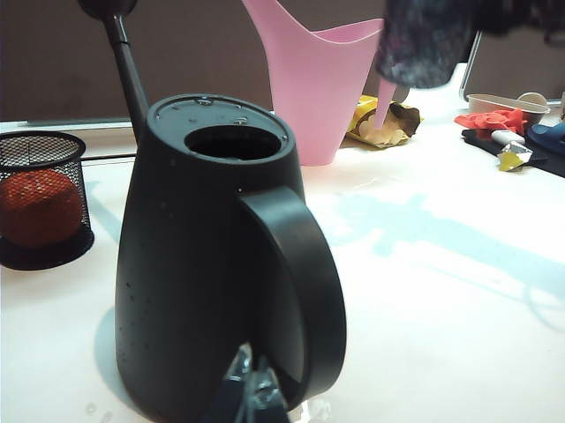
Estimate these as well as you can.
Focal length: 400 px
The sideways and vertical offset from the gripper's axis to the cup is 11.3 centimetres right and 4.4 centimetres up.
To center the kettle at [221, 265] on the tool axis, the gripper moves 2.5 centimetres left and 3.7 centimetres down.
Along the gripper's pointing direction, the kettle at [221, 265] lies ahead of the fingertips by 9.2 centimetres.
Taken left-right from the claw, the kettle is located 2.5 centimetres left.
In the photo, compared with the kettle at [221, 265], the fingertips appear lower.
